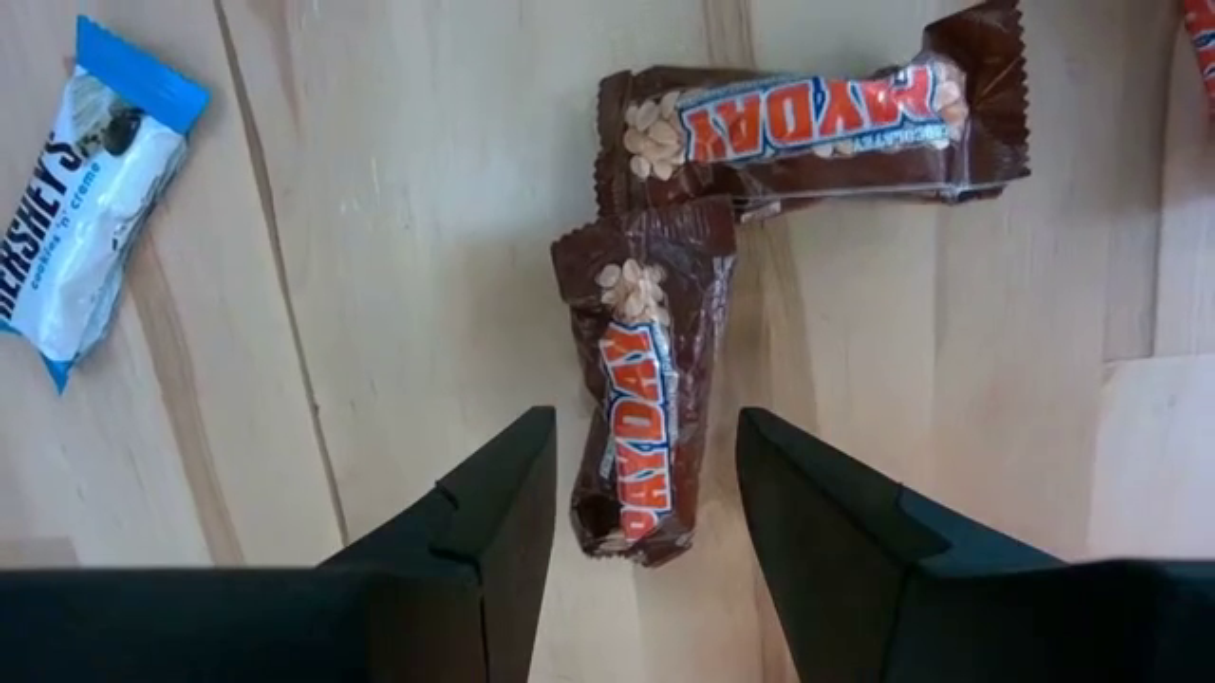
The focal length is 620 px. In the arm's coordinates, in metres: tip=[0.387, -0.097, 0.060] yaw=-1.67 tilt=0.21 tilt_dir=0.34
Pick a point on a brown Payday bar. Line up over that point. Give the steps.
Brown Payday bar: pixel (646, 387)
Spot straight below the gripper: (664, 400)
Offset right in the picture ≈ -0.004 m
Offset up in the picture ≈ 0.003 m
Picture right, in the arm's axes = (cos(yaw), sin(yaw)) = (cos(-1.67), sin(-1.67)) = (-0.099, -0.995)
Picture up, in the arm's axes = (-sin(yaw), cos(yaw)) = (0.995, -0.099)
Move = offset right × picture right + offset up × picture up = -0.004 × (-0.099, -0.995) + 0.003 × (0.995, -0.099) = (0.003, 0.004) m
Goal = tip + move = (0.387, -0.097) + (0.003, 0.004) = (0.390, -0.093) m
Length of the move = √(0.003² + 0.004²) = 0.005 m
Lined up before the move (within 0.02 m)? 0.005 < 0.02, so yes
